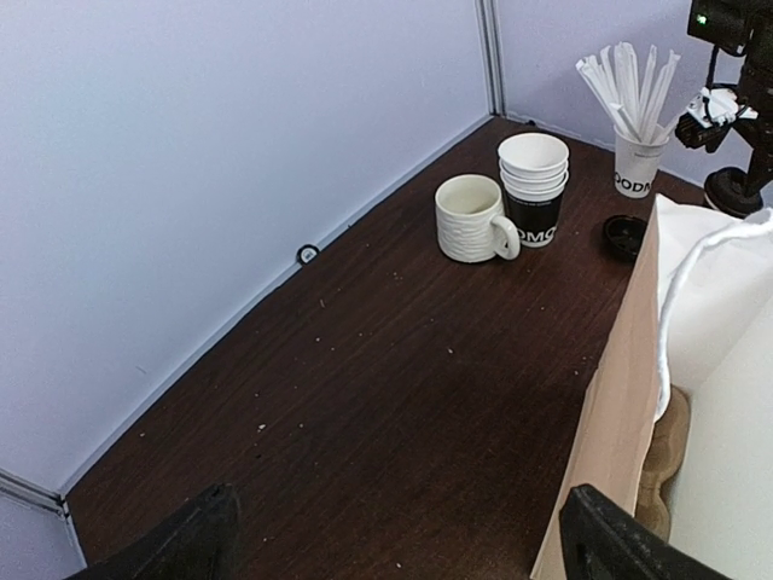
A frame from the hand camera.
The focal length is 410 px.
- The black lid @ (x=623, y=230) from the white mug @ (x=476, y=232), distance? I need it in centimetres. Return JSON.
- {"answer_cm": 22.9}
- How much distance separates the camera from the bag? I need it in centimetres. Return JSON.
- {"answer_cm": 20.5}
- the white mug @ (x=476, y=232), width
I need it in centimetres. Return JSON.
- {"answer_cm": 8.9}
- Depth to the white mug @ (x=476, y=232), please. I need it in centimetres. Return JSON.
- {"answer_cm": 51.5}
